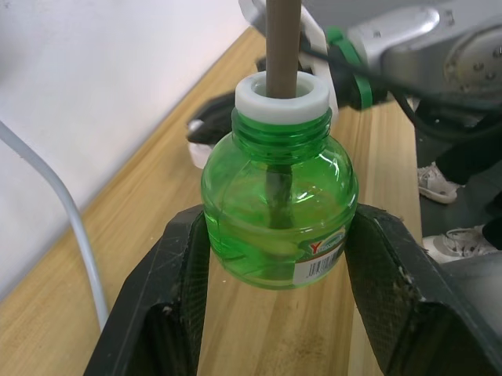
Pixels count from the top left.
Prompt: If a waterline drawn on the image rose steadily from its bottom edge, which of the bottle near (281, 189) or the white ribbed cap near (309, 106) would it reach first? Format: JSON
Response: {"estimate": "the bottle"}

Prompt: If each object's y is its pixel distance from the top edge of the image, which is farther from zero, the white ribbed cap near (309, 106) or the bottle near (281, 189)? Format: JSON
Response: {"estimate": "the bottle"}

